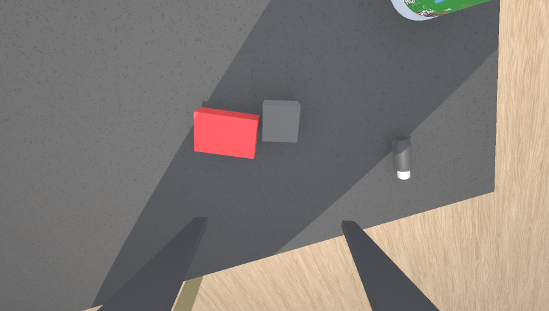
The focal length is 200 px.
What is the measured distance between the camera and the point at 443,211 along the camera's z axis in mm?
1368

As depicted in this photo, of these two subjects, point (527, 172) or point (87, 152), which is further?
point (527, 172)

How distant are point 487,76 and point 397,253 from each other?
1.73 m

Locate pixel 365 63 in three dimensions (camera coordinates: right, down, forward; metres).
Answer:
(0.088, -0.089, 0.195)

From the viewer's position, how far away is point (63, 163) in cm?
24.2

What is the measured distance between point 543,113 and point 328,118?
1667 millimetres

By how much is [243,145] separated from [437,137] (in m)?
0.21

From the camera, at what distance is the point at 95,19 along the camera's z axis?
18.2 cm

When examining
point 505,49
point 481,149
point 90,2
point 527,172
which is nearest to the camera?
point 90,2

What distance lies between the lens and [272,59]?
19.4 centimetres

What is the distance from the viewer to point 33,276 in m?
0.33

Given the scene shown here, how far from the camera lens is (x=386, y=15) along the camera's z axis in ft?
0.59

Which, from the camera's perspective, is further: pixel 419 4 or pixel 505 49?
pixel 505 49

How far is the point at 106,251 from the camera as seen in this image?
30.1 centimetres

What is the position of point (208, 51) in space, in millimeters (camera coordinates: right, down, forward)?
(-63, -99, 192)

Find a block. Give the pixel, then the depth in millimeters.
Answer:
(280, 120), 191 millimeters

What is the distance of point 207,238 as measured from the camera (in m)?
0.29

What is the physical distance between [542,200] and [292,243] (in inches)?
79.88
